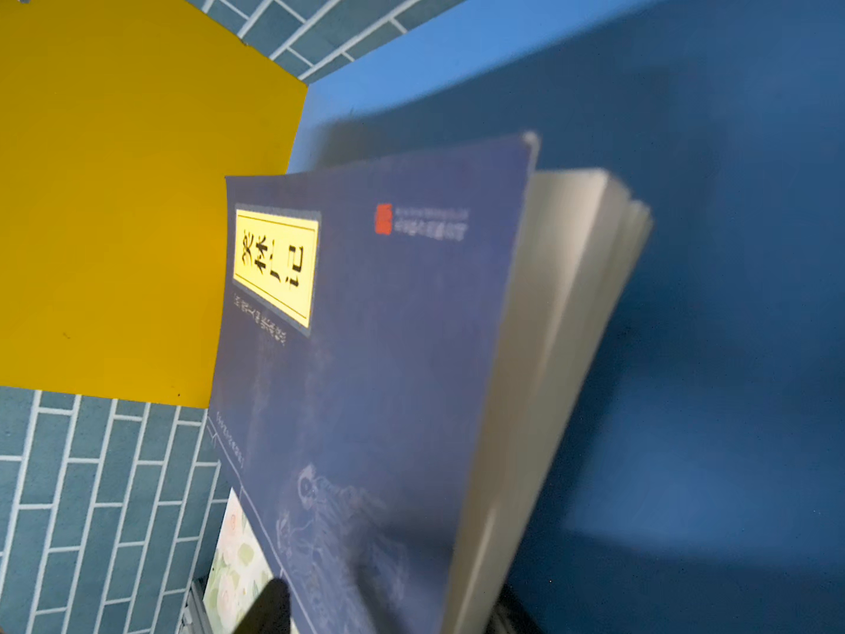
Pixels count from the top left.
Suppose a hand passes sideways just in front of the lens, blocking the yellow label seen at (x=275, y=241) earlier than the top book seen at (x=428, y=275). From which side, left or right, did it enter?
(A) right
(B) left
B

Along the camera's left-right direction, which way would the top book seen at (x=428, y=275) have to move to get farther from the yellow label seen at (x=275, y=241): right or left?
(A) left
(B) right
B

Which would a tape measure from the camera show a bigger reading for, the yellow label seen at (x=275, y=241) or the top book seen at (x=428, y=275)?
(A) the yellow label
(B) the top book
A

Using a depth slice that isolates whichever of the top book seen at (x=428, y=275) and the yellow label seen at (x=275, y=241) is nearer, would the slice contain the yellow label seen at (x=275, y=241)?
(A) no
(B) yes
A

